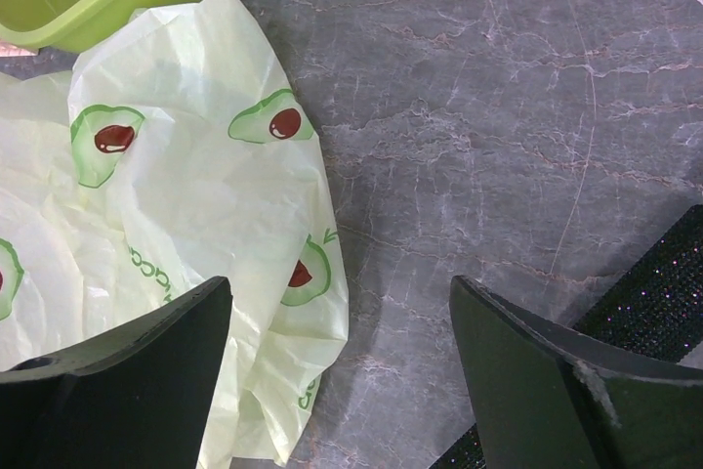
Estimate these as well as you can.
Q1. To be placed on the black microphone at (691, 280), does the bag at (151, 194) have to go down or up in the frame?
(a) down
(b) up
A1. a

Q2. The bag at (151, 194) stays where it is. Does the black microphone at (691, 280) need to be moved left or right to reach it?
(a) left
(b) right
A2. a

